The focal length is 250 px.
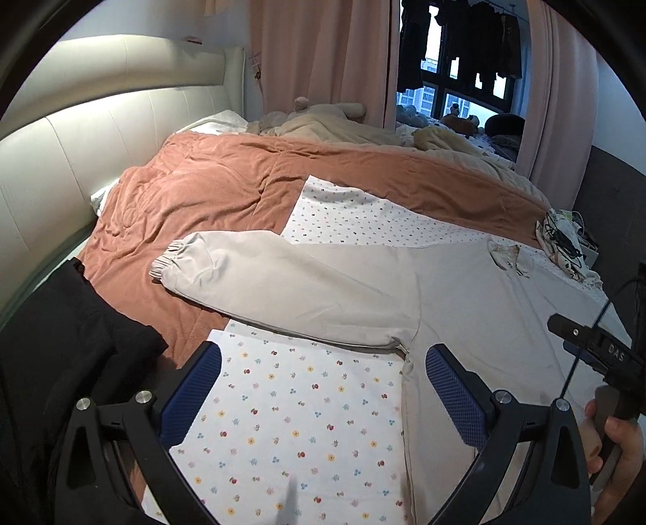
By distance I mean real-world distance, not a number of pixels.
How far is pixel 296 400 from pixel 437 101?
8.171 feet

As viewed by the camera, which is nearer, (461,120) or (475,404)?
(475,404)

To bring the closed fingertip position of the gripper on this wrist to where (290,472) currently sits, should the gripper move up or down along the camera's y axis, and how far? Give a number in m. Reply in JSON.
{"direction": "down", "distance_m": 0.165}

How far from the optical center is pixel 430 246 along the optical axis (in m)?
0.541

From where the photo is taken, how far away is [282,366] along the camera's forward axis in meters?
0.295

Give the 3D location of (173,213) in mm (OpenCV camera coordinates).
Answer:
(-337, -143, 487)

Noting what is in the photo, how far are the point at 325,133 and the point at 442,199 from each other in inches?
18.79

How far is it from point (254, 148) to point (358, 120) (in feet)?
2.867

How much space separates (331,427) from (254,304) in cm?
20.9

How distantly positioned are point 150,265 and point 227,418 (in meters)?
0.348

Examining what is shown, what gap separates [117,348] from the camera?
18.7 centimetres

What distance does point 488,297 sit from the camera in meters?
0.417

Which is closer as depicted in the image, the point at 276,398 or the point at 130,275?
the point at 276,398

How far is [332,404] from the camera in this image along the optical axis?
0.853ft

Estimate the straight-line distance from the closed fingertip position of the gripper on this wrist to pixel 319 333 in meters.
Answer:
0.214

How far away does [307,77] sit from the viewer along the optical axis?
1.122 metres

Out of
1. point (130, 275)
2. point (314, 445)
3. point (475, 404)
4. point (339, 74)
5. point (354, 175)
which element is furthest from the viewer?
point (339, 74)

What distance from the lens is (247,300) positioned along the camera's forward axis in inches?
14.48

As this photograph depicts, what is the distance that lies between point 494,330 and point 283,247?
16.78 inches

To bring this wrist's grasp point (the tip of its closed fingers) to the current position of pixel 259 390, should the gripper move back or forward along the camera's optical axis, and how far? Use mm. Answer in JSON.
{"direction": "forward", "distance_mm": 135}

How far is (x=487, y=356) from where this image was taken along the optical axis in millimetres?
310

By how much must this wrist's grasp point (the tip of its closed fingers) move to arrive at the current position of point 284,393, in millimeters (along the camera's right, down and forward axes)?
(-41, 103, 136)

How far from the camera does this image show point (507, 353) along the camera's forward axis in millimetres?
311

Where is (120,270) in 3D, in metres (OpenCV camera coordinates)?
(-0.404, -0.010, 0.385)

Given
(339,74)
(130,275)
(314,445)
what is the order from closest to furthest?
(314,445)
(130,275)
(339,74)

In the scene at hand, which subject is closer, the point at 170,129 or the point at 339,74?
the point at 170,129

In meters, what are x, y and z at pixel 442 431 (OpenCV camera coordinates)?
(0.147, 0.187, 0.228)
